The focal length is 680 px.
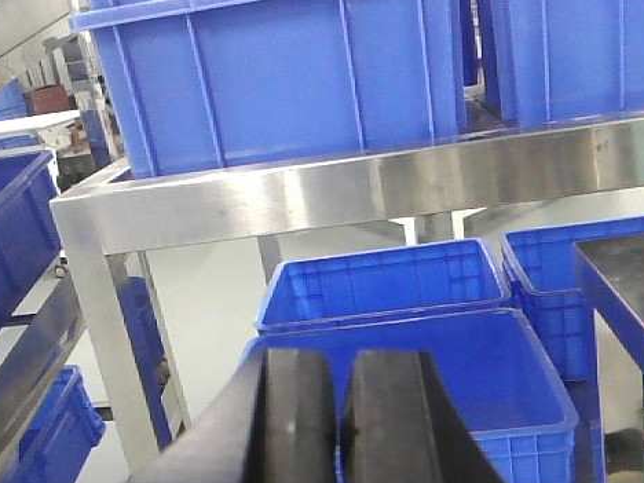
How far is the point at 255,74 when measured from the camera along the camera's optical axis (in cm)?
61.7

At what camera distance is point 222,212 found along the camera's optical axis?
608mm

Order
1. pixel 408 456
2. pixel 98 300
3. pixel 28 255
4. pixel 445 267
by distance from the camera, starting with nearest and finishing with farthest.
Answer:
pixel 408 456 < pixel 98 300 < pixel 28 255 < pixel 445 267

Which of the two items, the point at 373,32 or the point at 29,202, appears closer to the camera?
the point at 373,32

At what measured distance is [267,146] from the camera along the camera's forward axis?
2.092ft

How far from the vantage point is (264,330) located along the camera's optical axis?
109.3cm

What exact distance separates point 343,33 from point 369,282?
2.630 ft

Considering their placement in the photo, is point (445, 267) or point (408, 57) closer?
point (408, 57)

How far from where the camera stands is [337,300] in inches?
54.02

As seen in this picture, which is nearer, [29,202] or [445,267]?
[29,202]

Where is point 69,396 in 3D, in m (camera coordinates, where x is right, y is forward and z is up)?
(-0.484, 1.299, -0.298)

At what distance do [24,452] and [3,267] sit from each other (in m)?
0.337

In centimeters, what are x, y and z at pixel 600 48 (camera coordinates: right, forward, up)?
(24.7, 60.6, 17.1)

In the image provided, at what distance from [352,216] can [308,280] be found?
0.772 m

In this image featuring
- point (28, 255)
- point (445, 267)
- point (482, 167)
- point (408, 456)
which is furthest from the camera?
point (445, 267)

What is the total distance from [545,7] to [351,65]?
6.89 inches

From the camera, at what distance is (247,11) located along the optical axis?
596 millimetres

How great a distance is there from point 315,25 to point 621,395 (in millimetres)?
415

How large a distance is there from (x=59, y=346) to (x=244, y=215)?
0.599 m

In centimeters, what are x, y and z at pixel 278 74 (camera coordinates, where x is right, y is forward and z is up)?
(-3.9, 61.5, 15.1)

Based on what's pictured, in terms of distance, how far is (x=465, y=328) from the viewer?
1.035m

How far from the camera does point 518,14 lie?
0.599 meters

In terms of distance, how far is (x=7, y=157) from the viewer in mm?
1179
